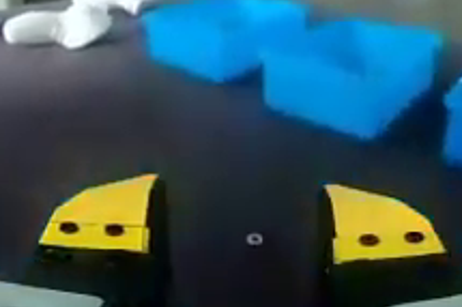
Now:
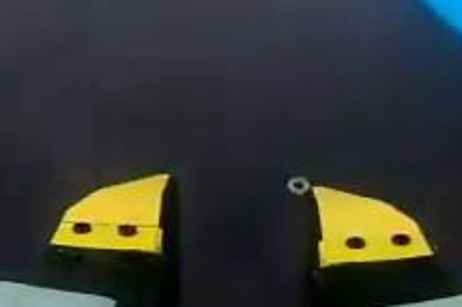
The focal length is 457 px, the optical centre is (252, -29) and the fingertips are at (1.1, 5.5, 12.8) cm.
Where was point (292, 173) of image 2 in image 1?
[248, 231]
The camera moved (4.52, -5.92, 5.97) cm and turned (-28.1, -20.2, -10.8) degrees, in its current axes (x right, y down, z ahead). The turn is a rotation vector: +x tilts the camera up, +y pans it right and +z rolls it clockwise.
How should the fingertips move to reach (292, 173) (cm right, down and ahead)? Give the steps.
Same point in image 1: (248, 231)
Lens distortion: too large to triangulate
Depth ~ 18.9 cm
Right of the camera ~ 1.8 cm
Down from the camera ~ 9.1 cm
Offset = (right, down, depth) - fingertips = (1.8, 9.1, 18.9) - (1.1, 5.5, 12.8) = (0.7, 3.6, 6.1) cm
Would closing now pinch that exact spot? no
